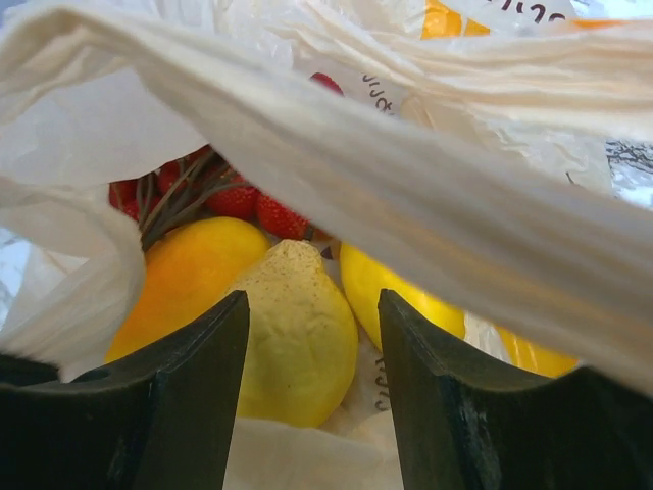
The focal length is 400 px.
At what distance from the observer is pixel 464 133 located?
9.77 inches

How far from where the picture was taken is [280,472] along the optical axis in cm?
15.8

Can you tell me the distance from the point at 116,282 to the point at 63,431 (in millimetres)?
76

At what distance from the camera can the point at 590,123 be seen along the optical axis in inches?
9.23

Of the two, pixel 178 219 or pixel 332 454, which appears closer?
pixel 332 454

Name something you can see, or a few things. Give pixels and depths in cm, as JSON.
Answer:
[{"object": "yellow lemon-like fruit", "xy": [296, 342], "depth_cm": 16.3}, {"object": "orange-yellow fruit", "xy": [185, 282], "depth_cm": 18.9}]

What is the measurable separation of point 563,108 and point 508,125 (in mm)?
33

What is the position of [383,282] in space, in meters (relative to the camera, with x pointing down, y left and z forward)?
(0.015, -0.024, 0.176)

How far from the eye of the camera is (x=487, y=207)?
0.460ft

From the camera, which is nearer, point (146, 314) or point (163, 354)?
point (163, 354)

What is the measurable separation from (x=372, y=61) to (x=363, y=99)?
0.090 ft

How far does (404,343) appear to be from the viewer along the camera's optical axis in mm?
97

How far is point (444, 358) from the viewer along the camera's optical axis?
8.3 cm

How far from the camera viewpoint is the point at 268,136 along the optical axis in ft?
0.452

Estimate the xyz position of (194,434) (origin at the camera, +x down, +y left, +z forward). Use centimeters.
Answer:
(4.1, 2.9, 8.7)

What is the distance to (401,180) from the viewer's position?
13.7 centimetres

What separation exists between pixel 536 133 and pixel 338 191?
16.5cm

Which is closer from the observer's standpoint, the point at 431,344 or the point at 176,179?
the point at 431,344
